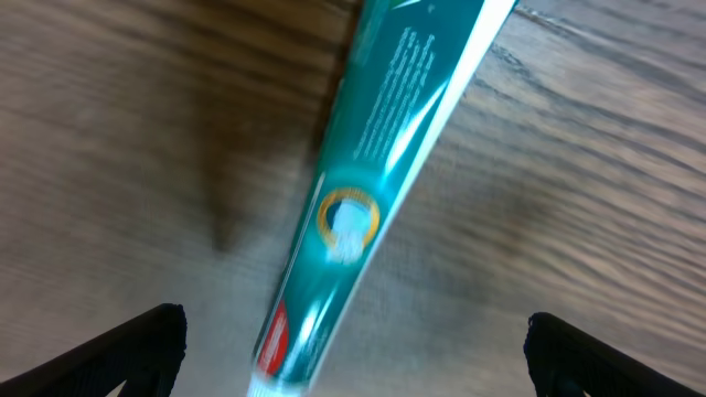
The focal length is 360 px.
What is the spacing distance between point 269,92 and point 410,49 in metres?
0.037

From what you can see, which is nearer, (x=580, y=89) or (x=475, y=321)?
(x=580, y=89)

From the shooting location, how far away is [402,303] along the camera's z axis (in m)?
0.117

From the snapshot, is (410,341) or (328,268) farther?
(410,341)

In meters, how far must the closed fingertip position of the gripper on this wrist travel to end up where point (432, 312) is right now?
0.036

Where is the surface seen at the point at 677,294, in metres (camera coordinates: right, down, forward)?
(0.104, 0.031, 0.113)

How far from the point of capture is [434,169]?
99mm

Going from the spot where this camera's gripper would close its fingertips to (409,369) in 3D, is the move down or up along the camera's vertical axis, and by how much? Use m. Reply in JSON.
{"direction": "down", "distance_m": 0.028}

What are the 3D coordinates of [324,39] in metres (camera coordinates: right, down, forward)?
(-0.007, -0.039, 0.086)

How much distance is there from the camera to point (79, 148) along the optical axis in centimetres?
9.8

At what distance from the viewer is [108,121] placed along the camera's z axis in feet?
0.313

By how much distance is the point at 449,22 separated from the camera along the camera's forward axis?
0.075m

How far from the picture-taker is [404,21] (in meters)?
0.075

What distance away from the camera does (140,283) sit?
116mm

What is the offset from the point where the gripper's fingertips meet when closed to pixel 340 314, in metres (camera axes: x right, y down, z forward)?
(-0.003, -0.003, 0.002)

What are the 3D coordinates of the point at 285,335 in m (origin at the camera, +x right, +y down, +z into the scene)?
(-0.019, 0.037, 0.097)

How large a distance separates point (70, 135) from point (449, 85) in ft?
0.331

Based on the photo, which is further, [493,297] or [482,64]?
[493,297]

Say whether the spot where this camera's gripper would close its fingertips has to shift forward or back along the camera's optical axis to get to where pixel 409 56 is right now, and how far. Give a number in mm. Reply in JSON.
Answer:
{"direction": "back", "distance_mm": 19}

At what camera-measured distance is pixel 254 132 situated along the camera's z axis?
0.096 metres

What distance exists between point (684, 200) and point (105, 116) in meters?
0.162

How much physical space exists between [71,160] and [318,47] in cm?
7.7

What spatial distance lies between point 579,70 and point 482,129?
2.7cm

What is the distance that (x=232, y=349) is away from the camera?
0.414ft

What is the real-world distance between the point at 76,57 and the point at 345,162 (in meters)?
0.074
